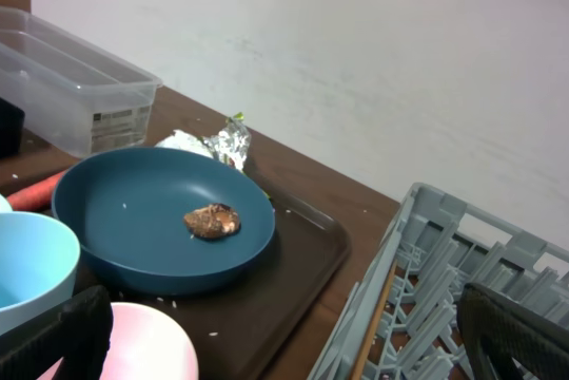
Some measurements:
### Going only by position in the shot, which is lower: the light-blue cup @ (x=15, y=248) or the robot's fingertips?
The robot's fingertips

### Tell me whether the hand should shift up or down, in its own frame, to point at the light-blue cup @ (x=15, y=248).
Down

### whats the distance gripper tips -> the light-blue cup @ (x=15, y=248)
Roughly 20.6 centimetres

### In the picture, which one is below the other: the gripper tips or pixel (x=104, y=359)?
Pixel (x=104, y=359)

